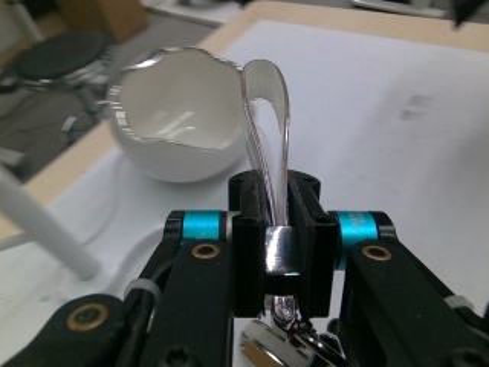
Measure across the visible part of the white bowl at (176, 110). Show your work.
Actual size: about 12.9 cm
Opposite edges: (177, 49), (177, 181)
Size in the image = 181 - 49 = 132 px
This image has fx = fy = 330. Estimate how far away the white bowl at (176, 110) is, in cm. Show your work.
Depth = focal length * actual size / size in the image = 330 * 12.9 / 132 = 32.2 cm
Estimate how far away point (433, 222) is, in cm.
28.2
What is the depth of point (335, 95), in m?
0.411
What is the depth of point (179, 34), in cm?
206.6
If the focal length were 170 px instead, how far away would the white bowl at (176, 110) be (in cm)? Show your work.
Depth = focal length * actual size / size in the image = 170 * 12.9 / 132 = 16.6 cm
